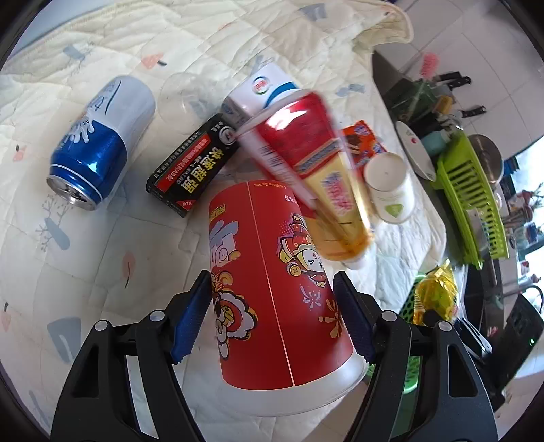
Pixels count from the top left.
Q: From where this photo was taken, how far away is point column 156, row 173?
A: Roughly 14.6 cm.
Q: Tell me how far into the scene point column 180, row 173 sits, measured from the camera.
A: Roughly 15.7 cm.
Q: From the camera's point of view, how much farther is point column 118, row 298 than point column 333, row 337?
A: Roughly 3.9 cm.
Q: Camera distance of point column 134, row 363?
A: Roughly 10.7 cm.
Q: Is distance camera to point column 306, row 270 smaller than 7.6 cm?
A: No.
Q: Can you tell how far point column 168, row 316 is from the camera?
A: Roughly 7.4 cm.
